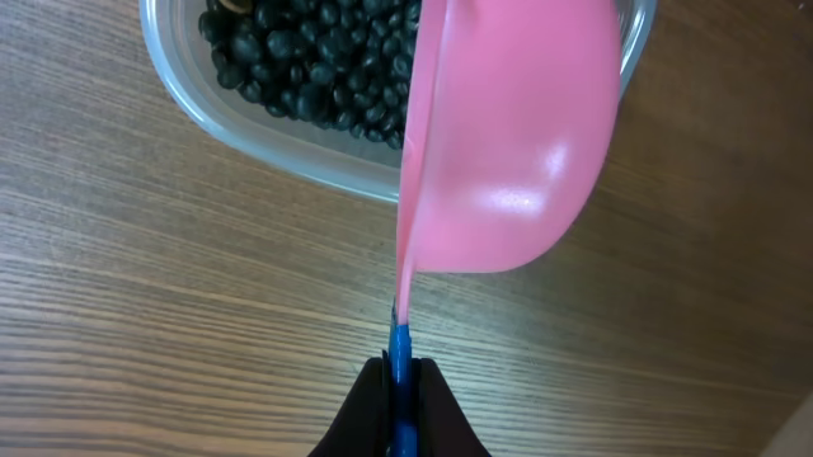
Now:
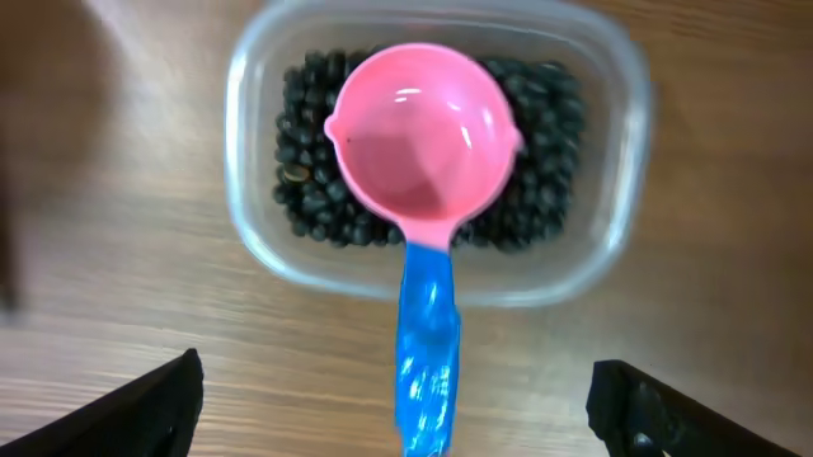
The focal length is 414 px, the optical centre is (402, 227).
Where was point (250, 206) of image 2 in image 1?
[169, 25]
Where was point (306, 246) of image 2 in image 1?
[234, 101]
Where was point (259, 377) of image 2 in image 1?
[134, 265]
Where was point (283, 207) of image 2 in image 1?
[211, 48]
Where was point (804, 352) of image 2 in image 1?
[651, 301]
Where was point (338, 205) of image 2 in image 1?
[279, 63]
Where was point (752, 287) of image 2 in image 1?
[634, 243]
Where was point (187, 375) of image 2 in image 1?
on the gripper
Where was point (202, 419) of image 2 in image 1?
[46, 307]
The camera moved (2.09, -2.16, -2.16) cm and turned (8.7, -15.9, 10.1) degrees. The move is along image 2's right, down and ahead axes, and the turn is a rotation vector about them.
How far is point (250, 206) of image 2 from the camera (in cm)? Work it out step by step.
Match in image 1: (169, 25)
Lens distortion: small
Without the rotation = (169, 25) rotated by (-8.7, 15.9, -10.1) degrees = (289, 142)
Shift in y = 142 − 206 = -64 px
Pixels from centre = 142 − 227 = -85 px
Depth = (focal length × move down − pixels from centre × move ahead) / shift = (414 × (-2.16) − (-85) × (-2.16)) / (-64) = (-894.24 − 183.6) / (-64) = -1077.84 / (-64) = 16.8 cm
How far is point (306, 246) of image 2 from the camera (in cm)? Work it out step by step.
Match in image 1: (234, 101)
Lens distortion: small
Without the rotation = (234, 101) rotated by (-8.7, 15.9, -10.1) degrees = (348, 192)
Shift in y = 192 − 246 = -54 px
Pixels from centre = 192 − 227 = -35 px
Depth = (focal length × move down − pixels from centre × move ahead) / shift = (414 × (-2.16) − (-35) × (-2.16)) / (-54) = (-894.24 − 75.6) / (-54) = -969.84 / (-54) = 18.0 cm
